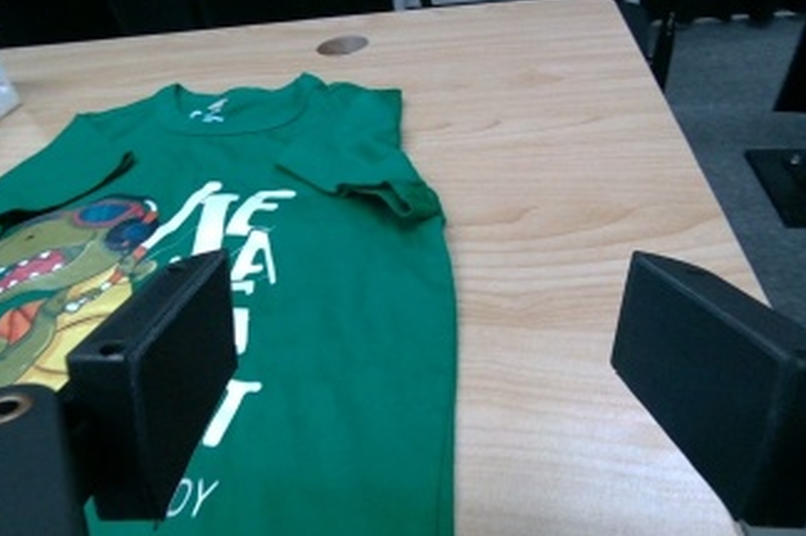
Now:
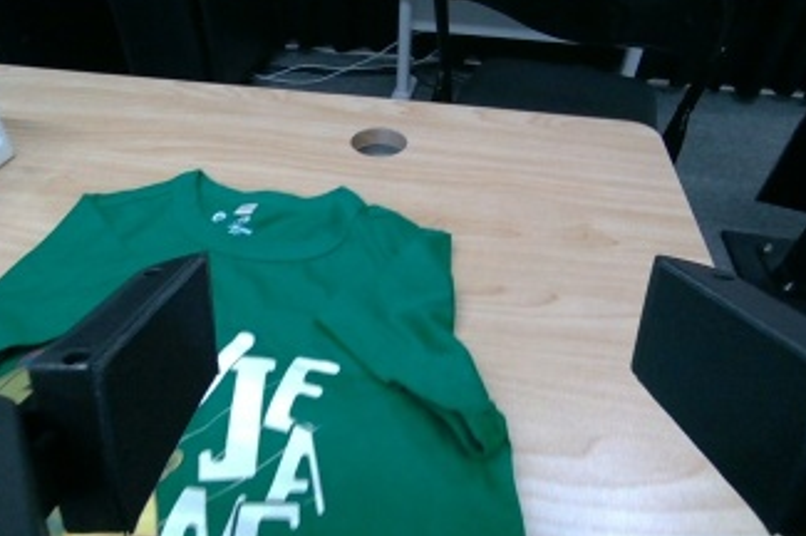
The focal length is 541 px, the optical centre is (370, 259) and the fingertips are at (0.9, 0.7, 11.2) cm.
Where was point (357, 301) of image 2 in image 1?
[312, 145]
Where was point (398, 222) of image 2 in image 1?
[352, 89]
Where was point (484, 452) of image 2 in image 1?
[412, 211]
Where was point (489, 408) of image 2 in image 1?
[419, 182]
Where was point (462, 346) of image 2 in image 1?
[401, 153]
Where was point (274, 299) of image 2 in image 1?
[239, 157]
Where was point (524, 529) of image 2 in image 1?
[451, 270]
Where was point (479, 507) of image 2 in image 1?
[413, 261]
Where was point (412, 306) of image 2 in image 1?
[360, 137]
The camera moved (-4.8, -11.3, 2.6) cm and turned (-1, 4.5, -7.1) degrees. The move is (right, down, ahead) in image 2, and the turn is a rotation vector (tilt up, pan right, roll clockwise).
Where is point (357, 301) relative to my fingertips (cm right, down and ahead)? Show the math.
In image 1: (312, 145)
Lens distortion: small
With the camera's turn undone = (312, 145) rotated by (1, -4.5, 7.1) degrees = (284, 125)
Disparity in y = 125 - 301 = -176 px
Pixels from centre = 125 - 259 = -134 px
Depth = (focal length · move down - pixels from centre · move ahead) / disparity = (541 · (-11.3) - (-134) · 2.6) / (-176) = (-6113.3 - (-348.4)) / (-176) = -5764.9 / (-176) = 32.8 cm
Right of the camera = (x - centre x) · depth / focal length = (357 - 370) · 32.8 / 541 = -0.8 cm
Down from the camera = (y - centre y) · depth / focal length = (301 - 259) · 32.8 / 541 = 2.5 cm
From the fingertips = (right, down, depth) - fingertips = (-0.8, 2.5, 32.8) - (0.9, 0.7, 11.2) = (-1.7, 1.8, 21.6) cm
Between the fingers? no
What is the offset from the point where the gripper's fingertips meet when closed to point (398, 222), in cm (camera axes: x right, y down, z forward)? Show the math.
In image 1: (352, 89)
Lens distortion: small
With the camera's turn undone = (352, 89) rotated by (1, -4.5, 7.1) degrees = (331, 74)
Disparity in y = 74 - 222 = -148 px
Pixels from centre = 74 - 259 = -185 px
Depth = (focal length · move down - pixels from centre · move ahead) / disparity = (541 · (-11.3) - (-185) · 2.6) / (-148) = (-6113.3 - (-481)) / (-148) = -5632.3 / (-148) = 38.1 cm
Right of the camera = (x - centre x) · depth / focal length = (398 - 370) · 38.1 / 541 = 2.0 cm
Down from the camera = (y - centre y) · depth / focal length = (222 - 259) · 38.1 / 541 = -2.6 cm
From the fingertips = (right, down, depth) - fingertips = (2.0, -2.6, 38.1) - (0.9, 0.7, 11.2) = (1.1, -3.3, 26.9) cm
Between the fingers? no
